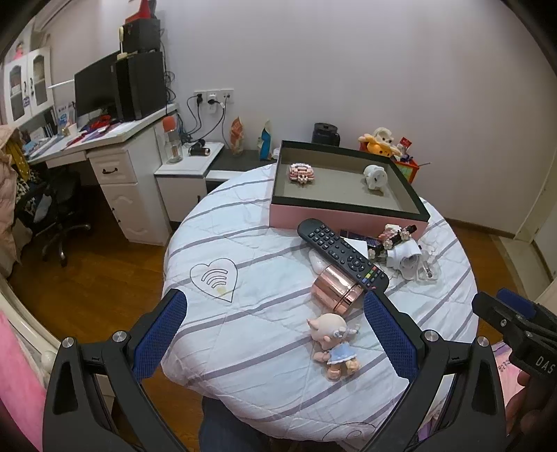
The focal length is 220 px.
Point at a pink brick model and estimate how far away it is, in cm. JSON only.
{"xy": [301, 173], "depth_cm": 42.5}
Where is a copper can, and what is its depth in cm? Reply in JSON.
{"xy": [336, 289], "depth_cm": 23.0}
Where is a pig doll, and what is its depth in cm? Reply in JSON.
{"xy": [336, 342], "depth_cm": 19.7}
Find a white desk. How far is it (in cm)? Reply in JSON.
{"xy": [115, 153], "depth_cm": 73.7}
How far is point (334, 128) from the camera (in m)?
1.05
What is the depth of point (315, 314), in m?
0.24
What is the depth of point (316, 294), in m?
0.24
